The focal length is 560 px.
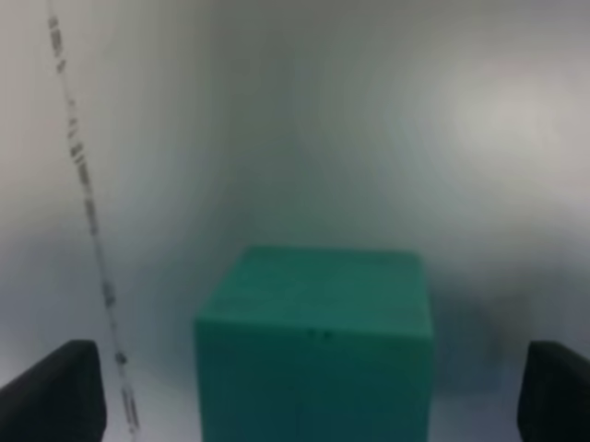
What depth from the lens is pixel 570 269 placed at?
12.5 cm

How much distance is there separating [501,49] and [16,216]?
0.122 m

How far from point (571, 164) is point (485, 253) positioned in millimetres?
26

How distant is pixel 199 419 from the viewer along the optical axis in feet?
0.377

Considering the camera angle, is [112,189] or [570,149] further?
[112,189]

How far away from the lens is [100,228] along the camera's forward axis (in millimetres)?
142

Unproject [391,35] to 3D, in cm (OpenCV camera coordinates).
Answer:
(1.9, -3.9, 11.5)

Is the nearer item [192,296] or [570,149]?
[570,149]

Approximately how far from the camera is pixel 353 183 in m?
0.127

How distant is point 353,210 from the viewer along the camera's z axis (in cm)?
12.9

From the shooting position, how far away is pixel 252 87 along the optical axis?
0.404 feet

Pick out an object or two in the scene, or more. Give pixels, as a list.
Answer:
- block [313,350]

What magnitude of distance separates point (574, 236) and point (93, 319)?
0.397 ft

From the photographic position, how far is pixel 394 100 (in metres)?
0.119

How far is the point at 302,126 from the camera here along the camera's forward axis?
12.4cm

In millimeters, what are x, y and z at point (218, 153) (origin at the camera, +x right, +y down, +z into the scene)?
(-19, -17, 130)
